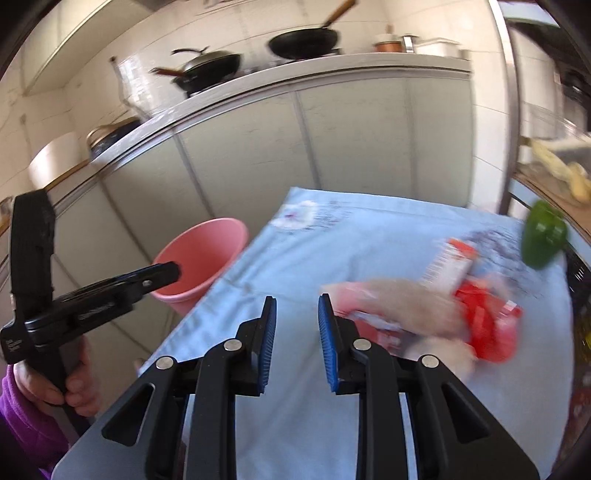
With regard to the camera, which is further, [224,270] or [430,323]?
[224,270]

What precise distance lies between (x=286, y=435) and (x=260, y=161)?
0.715 meters

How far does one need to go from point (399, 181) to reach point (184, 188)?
2.648 feet

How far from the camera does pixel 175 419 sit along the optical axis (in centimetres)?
4.8

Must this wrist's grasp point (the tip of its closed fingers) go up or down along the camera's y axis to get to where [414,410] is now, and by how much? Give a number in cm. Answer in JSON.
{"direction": "down", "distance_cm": 1.7}

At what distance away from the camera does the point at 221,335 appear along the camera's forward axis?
25.6 cm

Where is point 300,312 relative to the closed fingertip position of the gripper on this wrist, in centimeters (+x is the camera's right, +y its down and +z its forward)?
(0.3, 4.6, 13.1)

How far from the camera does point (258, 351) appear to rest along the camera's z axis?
7.5 centimetres

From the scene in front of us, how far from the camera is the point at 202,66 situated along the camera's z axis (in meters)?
0.612

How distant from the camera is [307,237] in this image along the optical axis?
365mm

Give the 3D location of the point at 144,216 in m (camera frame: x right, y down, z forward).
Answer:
(-0.592, -0.106, 0.740)

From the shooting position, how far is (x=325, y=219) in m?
0.386

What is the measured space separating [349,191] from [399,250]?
561 millimetres

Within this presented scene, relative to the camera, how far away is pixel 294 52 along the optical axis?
65.1cm

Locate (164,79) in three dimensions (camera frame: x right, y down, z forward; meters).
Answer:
(-0.741, -0.913, 0.858)

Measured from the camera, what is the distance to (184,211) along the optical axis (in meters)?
0.761

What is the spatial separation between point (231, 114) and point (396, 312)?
68.3cm

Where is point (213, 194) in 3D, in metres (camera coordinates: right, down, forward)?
(-0.290, -0.171, 0.745)

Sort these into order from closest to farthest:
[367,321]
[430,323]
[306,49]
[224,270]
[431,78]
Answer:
[430,323]
[367,321]
[224,270]
[431,78]
[306,49]

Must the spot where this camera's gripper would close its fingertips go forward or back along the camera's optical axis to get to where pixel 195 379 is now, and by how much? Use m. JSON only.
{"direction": "back", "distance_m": 0.068}

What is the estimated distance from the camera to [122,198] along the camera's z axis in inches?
26.61

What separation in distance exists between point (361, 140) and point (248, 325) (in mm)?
756

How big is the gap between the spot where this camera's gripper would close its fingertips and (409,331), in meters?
0.107

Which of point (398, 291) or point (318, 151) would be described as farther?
point (318, 151)

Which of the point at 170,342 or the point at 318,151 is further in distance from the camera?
the point at 318,151

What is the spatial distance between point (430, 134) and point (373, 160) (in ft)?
0.916

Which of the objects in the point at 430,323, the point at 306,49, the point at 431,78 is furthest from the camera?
the point at 306,49
